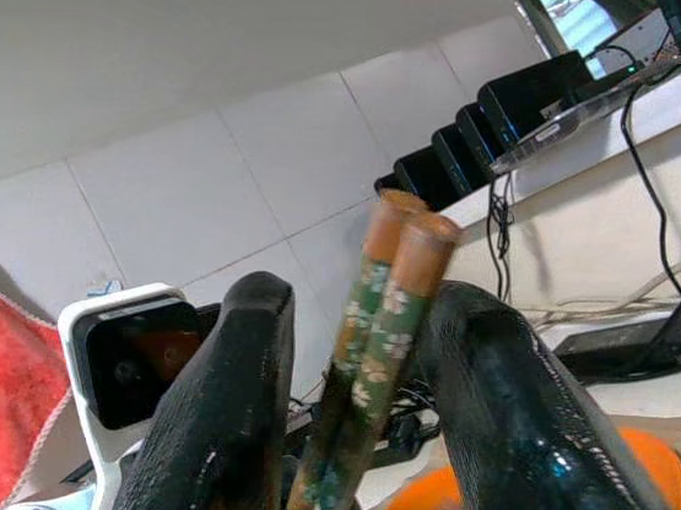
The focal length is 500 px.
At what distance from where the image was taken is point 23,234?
81.9cm

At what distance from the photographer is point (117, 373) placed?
18.0cm

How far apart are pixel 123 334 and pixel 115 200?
2.544ft

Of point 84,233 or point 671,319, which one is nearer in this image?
point 671,319

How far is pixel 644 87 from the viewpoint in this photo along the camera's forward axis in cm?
44.6

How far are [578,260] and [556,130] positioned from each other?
0.583ft

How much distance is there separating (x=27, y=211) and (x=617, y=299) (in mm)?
895

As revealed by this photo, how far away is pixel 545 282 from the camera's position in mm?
636

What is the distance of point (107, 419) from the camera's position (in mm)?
183

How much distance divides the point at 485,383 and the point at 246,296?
1.65 inches

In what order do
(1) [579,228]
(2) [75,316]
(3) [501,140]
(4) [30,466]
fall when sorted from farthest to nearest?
1. (4) [30,466]
2. (3) [501,140]
3. (1) [579,228]
4. (2) [75,316]

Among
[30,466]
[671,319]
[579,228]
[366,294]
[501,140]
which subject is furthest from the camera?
[30,466]

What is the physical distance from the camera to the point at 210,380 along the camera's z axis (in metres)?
0.064

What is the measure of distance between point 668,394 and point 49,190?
0.923m

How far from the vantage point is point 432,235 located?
72 mm

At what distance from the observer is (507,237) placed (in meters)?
0.662

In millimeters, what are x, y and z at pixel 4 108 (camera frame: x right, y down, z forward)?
(-594, -259, 843)

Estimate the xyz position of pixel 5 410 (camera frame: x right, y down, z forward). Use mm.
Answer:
(-534, 247, 761)

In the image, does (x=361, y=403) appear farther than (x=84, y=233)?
No

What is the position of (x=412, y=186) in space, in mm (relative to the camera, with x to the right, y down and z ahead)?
(117, -112, 821)

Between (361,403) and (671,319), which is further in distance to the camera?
(671,319)

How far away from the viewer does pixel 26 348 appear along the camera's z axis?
78.5cm

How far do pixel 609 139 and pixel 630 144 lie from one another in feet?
0.071
